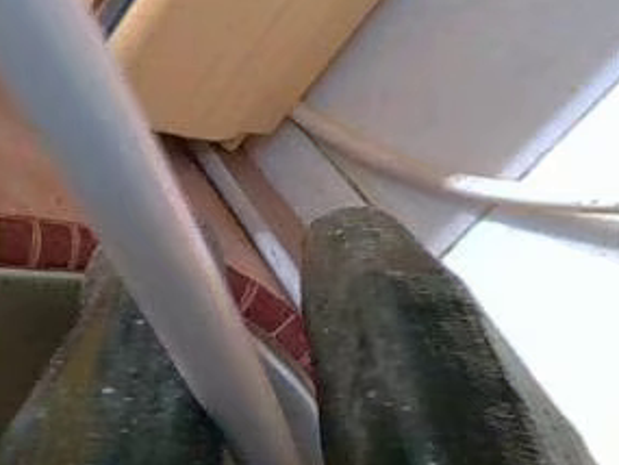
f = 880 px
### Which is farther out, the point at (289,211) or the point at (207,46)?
Of the point at (289,211) and the point at (207,46), the camera is farther from the point at (289,211).

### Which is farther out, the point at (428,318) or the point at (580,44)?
Of the point at (428,318) and the point at (580,44), the camera is farther from the point at (580,44).

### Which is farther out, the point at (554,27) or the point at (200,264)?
Of the point at (554,27) and the point at (200,264), the camera is farther from the point at (554,27).

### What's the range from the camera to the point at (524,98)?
The point at (524,98) lies at roughly 431 millimeters from the camera.

